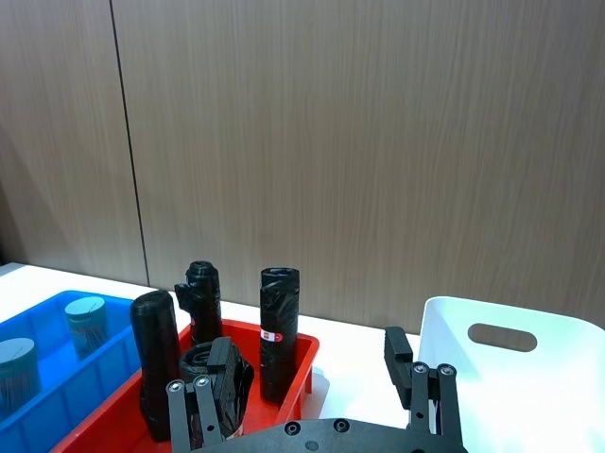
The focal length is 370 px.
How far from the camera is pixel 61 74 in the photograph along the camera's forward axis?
0.656 m

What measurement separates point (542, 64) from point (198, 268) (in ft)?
1.532

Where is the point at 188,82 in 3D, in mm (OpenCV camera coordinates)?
(-179, -231, 592)

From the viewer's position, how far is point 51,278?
0.775 meters

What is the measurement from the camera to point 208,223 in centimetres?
66.1

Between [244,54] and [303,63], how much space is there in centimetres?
9.5

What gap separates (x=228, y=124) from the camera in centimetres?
59.2

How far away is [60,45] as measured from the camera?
638mm

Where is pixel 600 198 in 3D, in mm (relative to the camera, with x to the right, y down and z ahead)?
(364, -34, 447)

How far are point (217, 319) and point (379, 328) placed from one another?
11.17 inches

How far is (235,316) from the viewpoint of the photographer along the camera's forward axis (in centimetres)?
65.7

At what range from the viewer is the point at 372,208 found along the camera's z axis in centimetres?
55.7

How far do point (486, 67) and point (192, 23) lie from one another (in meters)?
0.420

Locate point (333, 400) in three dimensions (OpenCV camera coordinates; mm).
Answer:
(41, 220, 468)

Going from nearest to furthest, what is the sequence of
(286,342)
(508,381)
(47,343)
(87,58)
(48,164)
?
1. (286,342)
2. (508,381)
3. (47,343)
4. (87,58)
5. (48,164)

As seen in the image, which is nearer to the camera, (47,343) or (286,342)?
(286,342)

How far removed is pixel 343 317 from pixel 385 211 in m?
0.203

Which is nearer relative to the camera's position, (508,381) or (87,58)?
(508,381)

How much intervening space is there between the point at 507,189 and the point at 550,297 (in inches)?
6.66

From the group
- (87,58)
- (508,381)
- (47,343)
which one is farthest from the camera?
(87,58)

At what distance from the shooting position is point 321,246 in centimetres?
60.7

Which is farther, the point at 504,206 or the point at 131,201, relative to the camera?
the point at 131,201

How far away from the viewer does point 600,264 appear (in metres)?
0.473
